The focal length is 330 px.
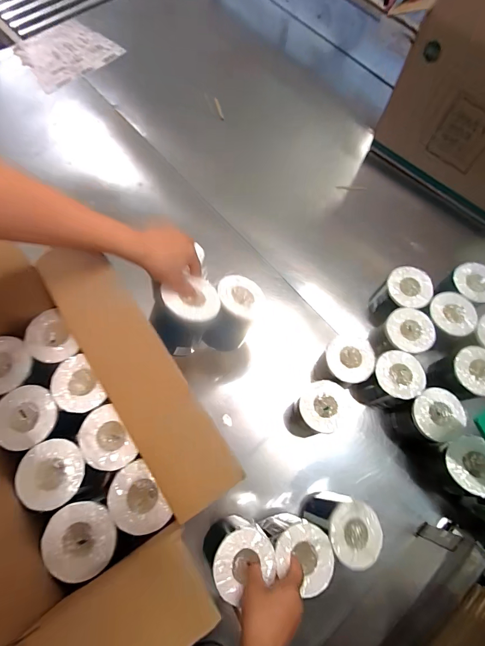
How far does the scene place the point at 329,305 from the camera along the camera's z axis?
79.4 cm

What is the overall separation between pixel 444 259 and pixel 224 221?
2.029 feet

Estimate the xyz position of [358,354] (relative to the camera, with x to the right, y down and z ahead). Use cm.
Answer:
(22.1, 6.1, 63.8)

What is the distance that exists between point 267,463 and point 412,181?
0.828m

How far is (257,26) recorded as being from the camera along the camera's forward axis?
1.247 m

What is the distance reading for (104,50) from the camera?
3.474 feet

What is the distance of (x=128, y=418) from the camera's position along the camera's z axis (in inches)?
16.97

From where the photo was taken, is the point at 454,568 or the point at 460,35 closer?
the point at 454,568

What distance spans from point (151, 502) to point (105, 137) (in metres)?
0.997

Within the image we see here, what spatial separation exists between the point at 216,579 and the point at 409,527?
0.391 meters

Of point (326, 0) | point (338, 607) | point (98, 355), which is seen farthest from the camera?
point (326, 0)

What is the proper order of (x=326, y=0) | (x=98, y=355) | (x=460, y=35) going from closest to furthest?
(x=98, y=355) < (x=460, y=35) < (x=326, y=0)

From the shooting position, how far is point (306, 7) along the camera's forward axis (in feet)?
3.517

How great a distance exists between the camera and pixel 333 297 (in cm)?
79.5

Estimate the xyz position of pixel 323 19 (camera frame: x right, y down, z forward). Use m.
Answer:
(0.256, -0.966, 1.060)

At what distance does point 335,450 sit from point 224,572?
35.9cm

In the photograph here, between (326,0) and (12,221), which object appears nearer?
(12,221)

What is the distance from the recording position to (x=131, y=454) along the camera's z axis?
1.590 feet

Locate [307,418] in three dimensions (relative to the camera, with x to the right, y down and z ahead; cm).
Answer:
(11.8, 17.2, 60.1)

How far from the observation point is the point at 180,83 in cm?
128.9

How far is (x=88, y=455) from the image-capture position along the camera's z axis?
1.593 ft

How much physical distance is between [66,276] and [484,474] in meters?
0.711
